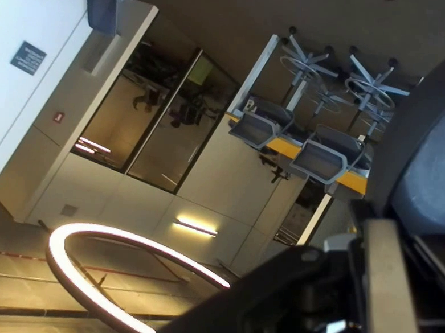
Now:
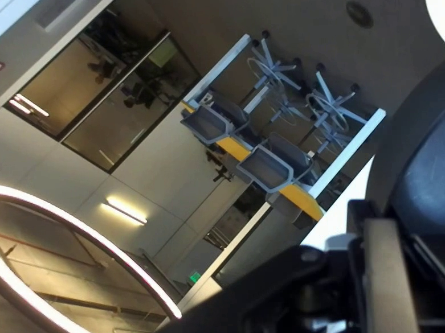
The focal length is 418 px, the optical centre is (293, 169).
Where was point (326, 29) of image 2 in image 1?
[351, 10]
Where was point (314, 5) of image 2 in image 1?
out of view
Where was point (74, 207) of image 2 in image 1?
[149, 231]
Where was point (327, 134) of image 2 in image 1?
[374, 114]
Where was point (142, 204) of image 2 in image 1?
[209, 216]
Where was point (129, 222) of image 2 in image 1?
[201, 236]
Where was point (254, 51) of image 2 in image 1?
[285, 49]
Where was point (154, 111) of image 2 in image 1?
[203, 127]
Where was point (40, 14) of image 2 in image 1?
[84, 61]
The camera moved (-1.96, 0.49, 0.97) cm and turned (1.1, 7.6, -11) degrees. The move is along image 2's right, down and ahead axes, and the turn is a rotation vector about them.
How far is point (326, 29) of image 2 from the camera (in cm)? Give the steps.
In image 1: (351, 10)
Lens distortion: small
Corrected for the turn = (351, 10) rotated by (-1.1, -7.6, 11) degrees = (323, 30)
Parallax in x = 323 − 326 = -3 px, too small to triangulate
Estimated depth ≈ 310.1 cm
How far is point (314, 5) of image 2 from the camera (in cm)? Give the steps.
In image 1: out of view, so can't triangulate
Estimated depth ≈ 294.1 cm
